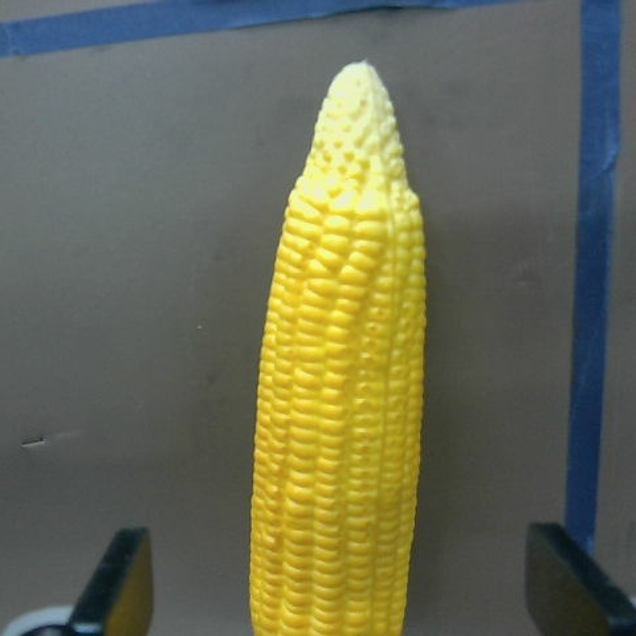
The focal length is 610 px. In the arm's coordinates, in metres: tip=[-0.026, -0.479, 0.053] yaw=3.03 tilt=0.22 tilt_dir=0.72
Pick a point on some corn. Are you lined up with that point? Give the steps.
Corn: pixel (342, 399)
Where the gripper would land: (334, 525)
Offset right in the image ≈ 0.001 m
Offset up in the image ≈ 0.035 m
Image right, in the arm's axes = (cos(yaw), sin(yaw)) = (cos(3.03), sin(3.03)) = (-0.994, 0.111)
Image up, in the arm's axes = (-sin(yaw), cos(yaw)) = (-0.111, -0.994)
Move = offset right × image right + offset up × image up = 0.001 × (-0.994, 0.111) + 0.035 × (-0.111, -0.994) = (-0.005, -0.035) m
New position = tip + move = (-0.026, -0.479) + (-0.005, -0.035) = (-0.031, -0.514) m
Length of the move = √((-0.005)² + (-0.035)²) = 0.035 m
Lined up (within 0.02 m)? 0.035 ≥ 0.02, so no
